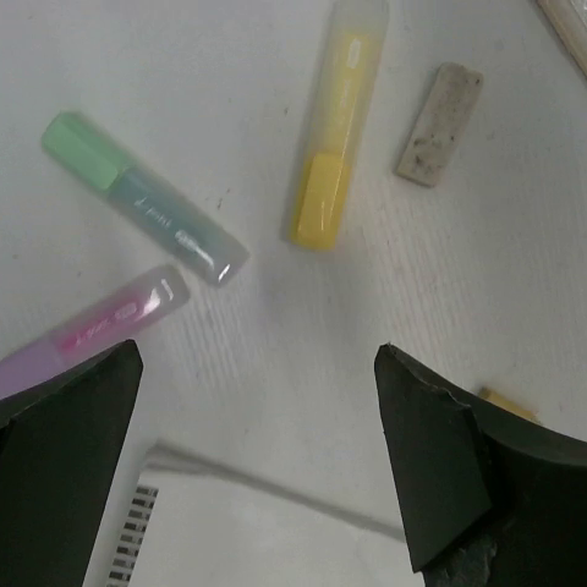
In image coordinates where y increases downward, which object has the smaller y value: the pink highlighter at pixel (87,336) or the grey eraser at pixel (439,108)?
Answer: The grey eraser
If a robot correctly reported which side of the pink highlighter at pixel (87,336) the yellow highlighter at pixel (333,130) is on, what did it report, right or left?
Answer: Right
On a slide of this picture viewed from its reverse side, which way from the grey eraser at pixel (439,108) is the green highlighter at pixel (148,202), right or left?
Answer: Right
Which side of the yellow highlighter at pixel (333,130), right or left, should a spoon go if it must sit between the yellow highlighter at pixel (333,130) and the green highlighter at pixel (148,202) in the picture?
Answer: Left
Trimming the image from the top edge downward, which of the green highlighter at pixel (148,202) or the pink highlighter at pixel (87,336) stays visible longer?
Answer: The pink highlighter
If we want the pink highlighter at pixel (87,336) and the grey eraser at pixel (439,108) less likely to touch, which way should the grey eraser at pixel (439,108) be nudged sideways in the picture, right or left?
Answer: Right
